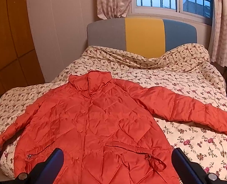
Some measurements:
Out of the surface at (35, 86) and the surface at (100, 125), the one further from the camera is the surface at (35, 86).
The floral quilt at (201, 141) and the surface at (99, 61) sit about 109.2 cm from each other.
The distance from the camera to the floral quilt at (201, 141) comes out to 34.5 cm.
